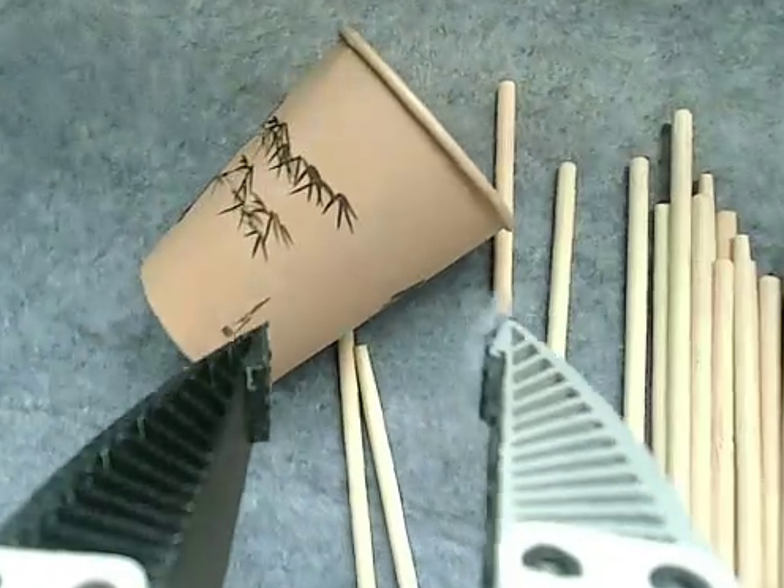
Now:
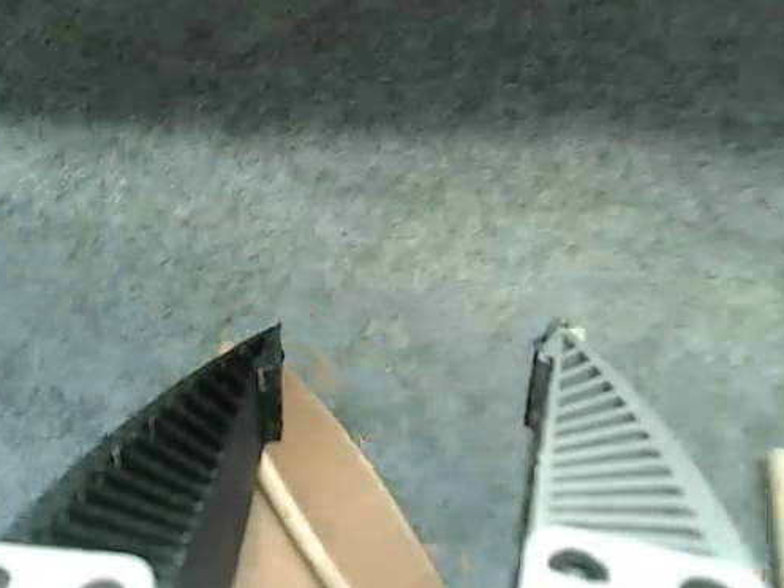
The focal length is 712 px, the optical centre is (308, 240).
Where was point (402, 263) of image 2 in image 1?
[381, 37]
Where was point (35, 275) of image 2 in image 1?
[73, 61]
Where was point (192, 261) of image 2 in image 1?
[208, 44]
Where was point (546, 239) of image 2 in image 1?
[495, 13]
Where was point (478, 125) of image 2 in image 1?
out of view
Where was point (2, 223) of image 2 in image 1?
[34, 16]
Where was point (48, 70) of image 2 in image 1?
out of view
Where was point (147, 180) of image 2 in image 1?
out of view
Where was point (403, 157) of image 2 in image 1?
out of view
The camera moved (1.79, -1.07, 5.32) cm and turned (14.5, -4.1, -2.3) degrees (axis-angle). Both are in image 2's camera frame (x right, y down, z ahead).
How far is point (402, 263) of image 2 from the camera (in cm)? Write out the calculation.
In image 1: (381, 37)
Lens distortion: small
Without the rotation = (381, 37) rotated by (-14.5, 4.1, 2.3) degrees = (434, 225)
Parallax in y = 225 - 263 = -38 px
Pixels from centre = 225 - 240 = -15 px
Depth = (focal length × move down - pixels from centre × move ahead) / parallax = (712 × (-1.07) - (-15) × 5.32) / (-38) = (-761.84 - (-79.8)) / (-38) = -682.04 / (-38) = 17.9 cm
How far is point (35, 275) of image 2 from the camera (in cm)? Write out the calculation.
In image 1: (73, 61)
Lens distortion: small
Without the rotation = (73, 61) rotated by (-14.5, 4.1, 2.3) degrees = (138, 239)
Parallax in x = 138 - 35 = 103 px
Pixels from centre = 138 - 308 = -170 px
Depth = (focal length × move right - pixels from centre × move ahead) / parallax = (712 × 1.79 - (-170) × 5.32) / 103 = (1274.48 - (-904.4)) / 103 = 2178.88 / 103 = 21.2 cm
